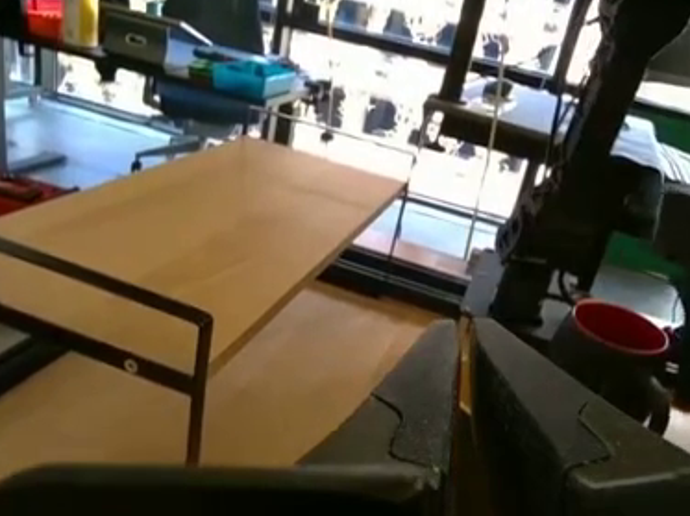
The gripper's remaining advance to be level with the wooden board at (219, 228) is 32.9 centimetres.
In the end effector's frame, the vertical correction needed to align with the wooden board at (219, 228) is 9.2 centimetres down.
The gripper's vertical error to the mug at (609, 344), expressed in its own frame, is 20.2 centimetres down.
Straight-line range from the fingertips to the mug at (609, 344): 43.4 centimetres.
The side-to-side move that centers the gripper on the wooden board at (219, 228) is 15.0 centimetres to the left.
